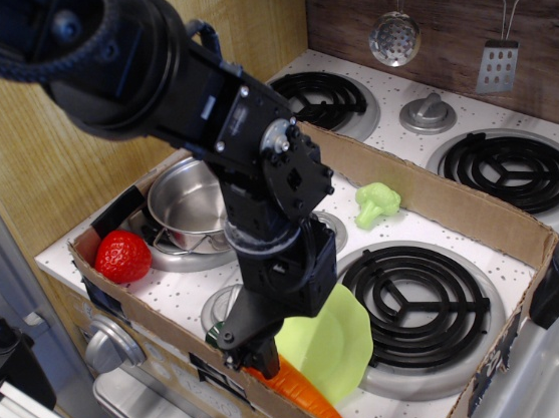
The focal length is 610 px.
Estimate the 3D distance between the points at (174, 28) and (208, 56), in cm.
3.0
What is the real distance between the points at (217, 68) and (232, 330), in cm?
15.2
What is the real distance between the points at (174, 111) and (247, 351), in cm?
16.3
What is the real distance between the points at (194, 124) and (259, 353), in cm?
15.3
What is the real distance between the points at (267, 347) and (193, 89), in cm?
16.8
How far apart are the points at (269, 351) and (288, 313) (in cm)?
2.8
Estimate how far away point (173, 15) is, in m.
0.188
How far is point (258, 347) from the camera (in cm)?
33.3
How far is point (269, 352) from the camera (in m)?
0.342
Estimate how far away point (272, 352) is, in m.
0.346
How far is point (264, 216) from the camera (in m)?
0.285
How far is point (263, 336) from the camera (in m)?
0.341
